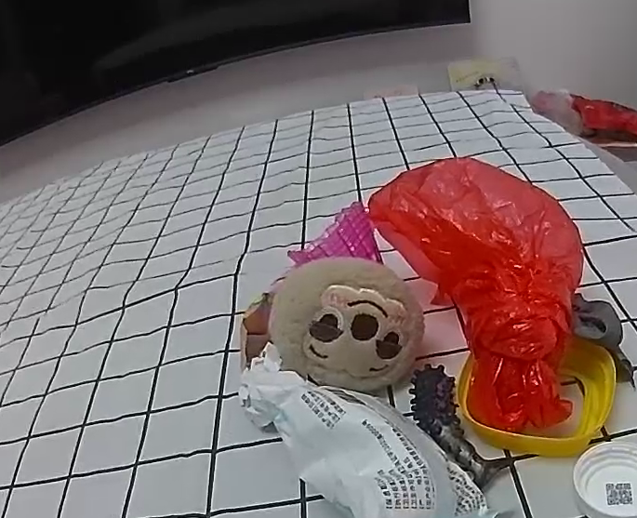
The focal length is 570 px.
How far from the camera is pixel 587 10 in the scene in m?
1.339

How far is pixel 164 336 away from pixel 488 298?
22.4 centimetres

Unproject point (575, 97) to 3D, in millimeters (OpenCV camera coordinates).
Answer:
(668, -473, 1416)

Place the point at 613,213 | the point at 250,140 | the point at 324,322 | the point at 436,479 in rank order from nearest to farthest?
the point at 436,479 → the point at 324,322 → the point at 613,213 → the point at 250,140

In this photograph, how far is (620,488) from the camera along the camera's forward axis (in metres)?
0.195

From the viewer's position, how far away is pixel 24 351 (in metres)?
0.415

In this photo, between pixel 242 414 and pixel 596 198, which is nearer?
pixel 242 414

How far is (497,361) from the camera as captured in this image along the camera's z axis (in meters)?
0.232

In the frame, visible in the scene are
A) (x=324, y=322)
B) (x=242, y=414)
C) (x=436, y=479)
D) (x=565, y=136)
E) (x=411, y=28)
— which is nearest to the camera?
(x=436, y=479)

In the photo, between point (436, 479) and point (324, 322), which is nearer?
point (436, 479)

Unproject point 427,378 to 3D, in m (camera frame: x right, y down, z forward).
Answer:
(0.052, 0.058, 0.267)

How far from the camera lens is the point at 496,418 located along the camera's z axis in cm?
22.8

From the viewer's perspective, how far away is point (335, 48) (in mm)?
1443

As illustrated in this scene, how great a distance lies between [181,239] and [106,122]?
1.207 metres

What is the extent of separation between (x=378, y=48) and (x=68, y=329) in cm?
122.9

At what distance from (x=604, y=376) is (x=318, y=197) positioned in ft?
1.035

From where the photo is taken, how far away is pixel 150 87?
148.8cm

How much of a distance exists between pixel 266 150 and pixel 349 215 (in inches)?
14.65

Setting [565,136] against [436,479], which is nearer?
[436,479]

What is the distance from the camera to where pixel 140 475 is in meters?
0.274

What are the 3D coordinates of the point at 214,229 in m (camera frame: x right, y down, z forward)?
(-0.093, -0.028, 0.501)

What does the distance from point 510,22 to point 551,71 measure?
186 mm

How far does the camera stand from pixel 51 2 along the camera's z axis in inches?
50.99
